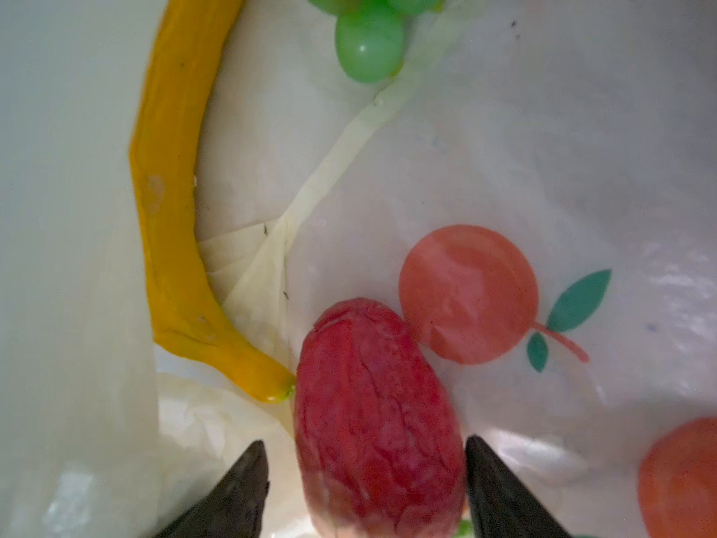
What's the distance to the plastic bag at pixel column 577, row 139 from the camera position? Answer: 8.1 cm
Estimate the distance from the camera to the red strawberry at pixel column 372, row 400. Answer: 7.9 cm
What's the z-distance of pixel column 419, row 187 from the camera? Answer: 9.8 cm
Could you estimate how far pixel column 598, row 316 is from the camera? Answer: 8.7 cm
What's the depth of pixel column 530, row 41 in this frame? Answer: 8.1 cm
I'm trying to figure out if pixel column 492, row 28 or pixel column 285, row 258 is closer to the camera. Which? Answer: pixel column 492, row 28
